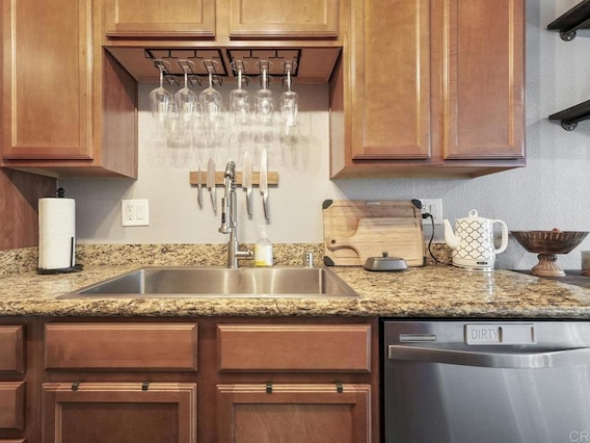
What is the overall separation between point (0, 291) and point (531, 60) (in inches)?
90.7

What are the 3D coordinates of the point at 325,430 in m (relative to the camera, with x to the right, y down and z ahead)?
(0.08, 0.57, 0.93)

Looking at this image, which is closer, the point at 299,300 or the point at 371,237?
the point at 299,300

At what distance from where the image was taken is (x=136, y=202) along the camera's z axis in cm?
159

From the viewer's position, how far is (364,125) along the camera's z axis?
127 centimetres

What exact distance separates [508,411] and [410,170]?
2.91 feet

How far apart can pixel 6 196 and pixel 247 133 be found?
3.28 ft

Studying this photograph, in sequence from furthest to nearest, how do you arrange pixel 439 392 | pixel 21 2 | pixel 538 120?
pixel 538 120 → pixel 21 2 → pixel 439 392

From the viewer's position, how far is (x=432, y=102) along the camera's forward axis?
4.20 ft

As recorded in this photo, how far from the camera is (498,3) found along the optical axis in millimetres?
1264

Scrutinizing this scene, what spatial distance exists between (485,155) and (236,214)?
102 cm

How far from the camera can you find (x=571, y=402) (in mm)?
926

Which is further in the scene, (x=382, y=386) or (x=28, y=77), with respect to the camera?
(x=28, y=77)

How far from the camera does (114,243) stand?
5.21 ft

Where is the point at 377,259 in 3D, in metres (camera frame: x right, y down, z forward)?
(0.33, 0.15, 1.40)

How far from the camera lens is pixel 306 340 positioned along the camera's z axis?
3.05 feet

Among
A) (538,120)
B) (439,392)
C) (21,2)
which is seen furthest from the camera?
(538,120)

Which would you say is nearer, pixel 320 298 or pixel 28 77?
pixel 320 298

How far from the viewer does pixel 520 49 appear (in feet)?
4.15

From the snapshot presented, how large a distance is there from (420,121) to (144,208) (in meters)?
1.25

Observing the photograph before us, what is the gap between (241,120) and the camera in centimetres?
160

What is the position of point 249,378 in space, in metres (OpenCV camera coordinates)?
(-0.12, 0.43, 0.94)

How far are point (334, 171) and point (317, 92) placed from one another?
403mm
